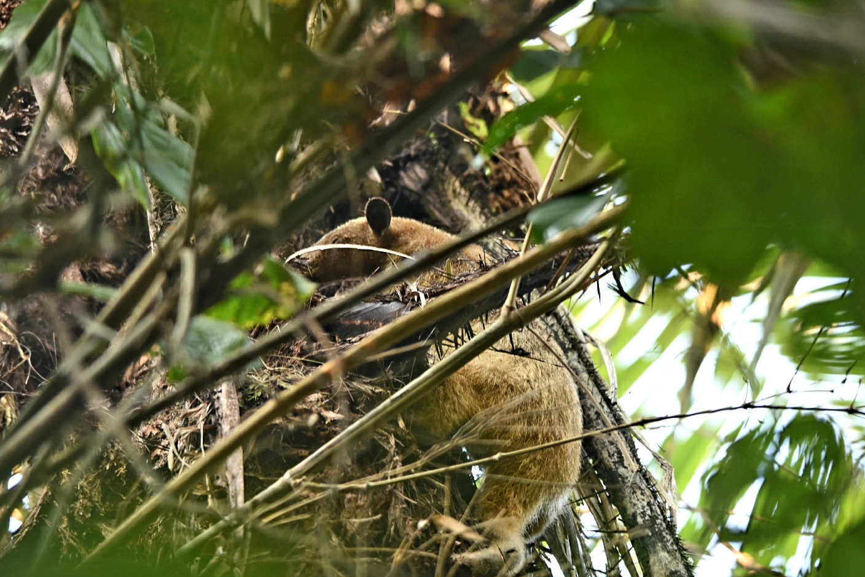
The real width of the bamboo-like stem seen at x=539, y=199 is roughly 1 cm.
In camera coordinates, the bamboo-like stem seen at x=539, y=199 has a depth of 97 cm.
